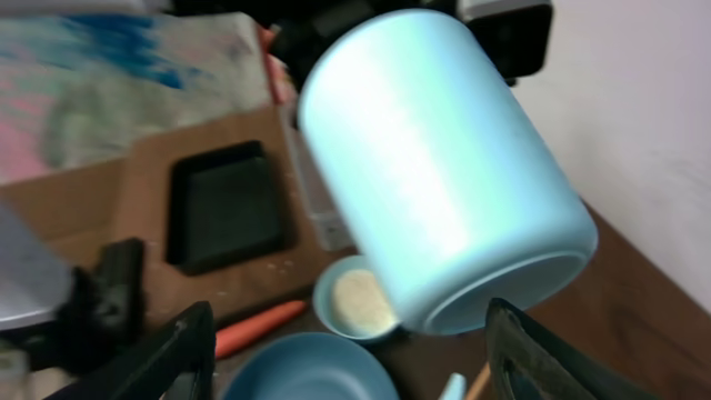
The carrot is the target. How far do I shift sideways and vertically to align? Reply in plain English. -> Move the gripper 0.150 m to the left and 0.284 m down.
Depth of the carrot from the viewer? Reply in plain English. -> I'd estimate 0.467 m.
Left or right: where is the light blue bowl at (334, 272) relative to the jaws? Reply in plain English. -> Left, judging by the image.
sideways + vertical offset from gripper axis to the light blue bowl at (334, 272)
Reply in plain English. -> The in-plane displacement from the gripper axis to the light blue bowl at (334, 272) amounts to 0.026 m to the left and 0.232 m down.
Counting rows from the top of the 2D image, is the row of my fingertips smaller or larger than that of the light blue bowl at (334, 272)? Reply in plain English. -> The row number is larger for the fingertips.
